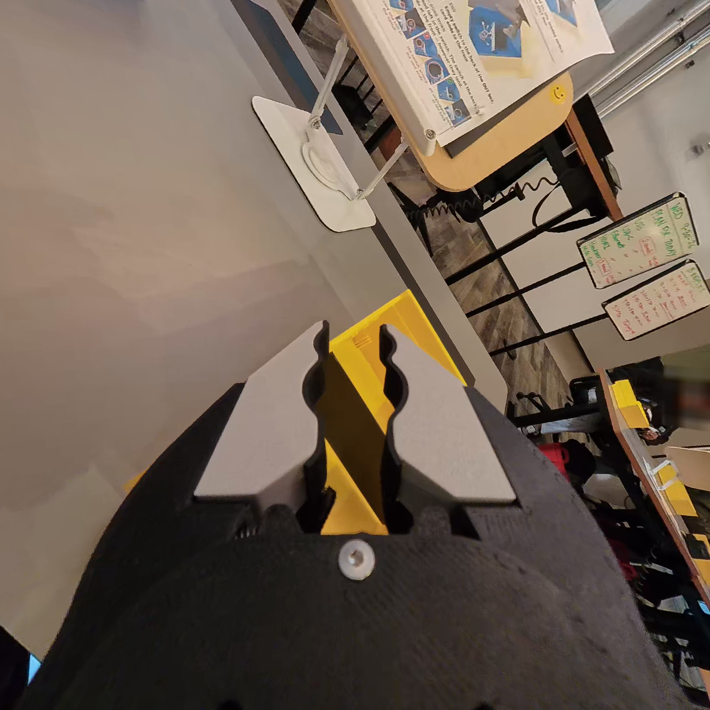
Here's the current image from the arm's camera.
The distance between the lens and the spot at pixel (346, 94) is 225.1 centimetres.
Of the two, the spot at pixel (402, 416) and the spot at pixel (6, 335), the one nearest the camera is the spot at pixel (402, 416).
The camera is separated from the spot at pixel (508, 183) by 201.4 centimetres.
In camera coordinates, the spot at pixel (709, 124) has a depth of 289.8 centimetres.
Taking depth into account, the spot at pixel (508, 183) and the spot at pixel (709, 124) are 278.9 centimetres apart.
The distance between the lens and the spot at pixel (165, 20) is 37.0 centimetres.
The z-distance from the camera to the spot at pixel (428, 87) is 37.0 centimetres.
